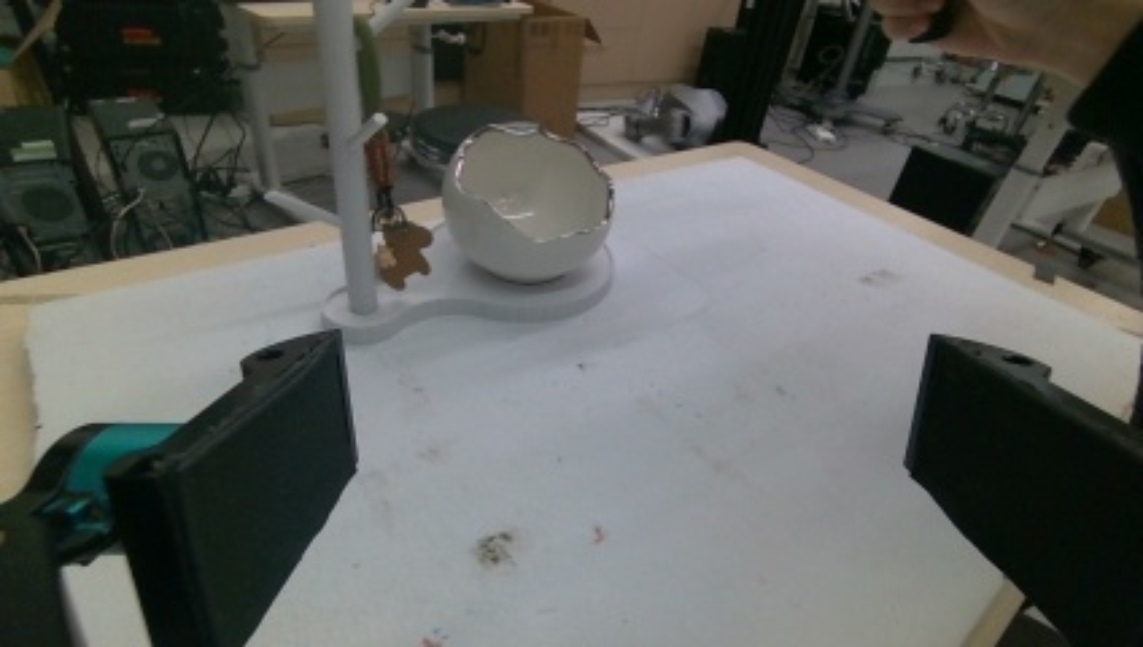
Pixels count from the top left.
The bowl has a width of 12.9 centimeters.
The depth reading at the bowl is 50.8 centimeters.
